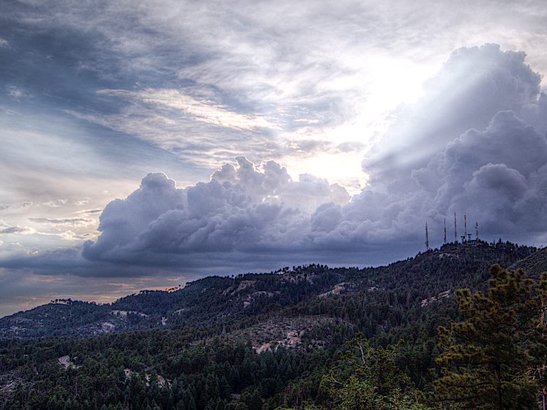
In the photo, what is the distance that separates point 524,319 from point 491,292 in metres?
2.67

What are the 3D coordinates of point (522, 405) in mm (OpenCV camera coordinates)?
(15475, 12314, 26581)

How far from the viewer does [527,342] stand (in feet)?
107

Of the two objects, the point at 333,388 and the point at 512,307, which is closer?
the point at 512,307

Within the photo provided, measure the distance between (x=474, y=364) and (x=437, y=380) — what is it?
126 inches

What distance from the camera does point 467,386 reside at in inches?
1093

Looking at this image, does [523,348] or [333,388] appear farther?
[333,388]

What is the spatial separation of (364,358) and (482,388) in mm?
15104

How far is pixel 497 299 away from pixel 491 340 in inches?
98.3

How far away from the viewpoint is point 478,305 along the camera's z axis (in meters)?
27.8

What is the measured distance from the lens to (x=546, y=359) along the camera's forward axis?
88.9 feet

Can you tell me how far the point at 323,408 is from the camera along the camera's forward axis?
3031cm

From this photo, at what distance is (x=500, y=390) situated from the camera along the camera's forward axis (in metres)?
26.3

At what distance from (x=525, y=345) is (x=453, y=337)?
10730mm

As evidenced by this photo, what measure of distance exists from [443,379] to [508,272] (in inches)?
323

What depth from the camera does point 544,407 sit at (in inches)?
1226

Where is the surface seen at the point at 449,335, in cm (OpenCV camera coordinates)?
(1275, 930, 3132)

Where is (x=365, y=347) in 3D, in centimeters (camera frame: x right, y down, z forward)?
(948, 1418, 4485)

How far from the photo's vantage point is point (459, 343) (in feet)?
103

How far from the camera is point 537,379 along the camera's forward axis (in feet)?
91.0
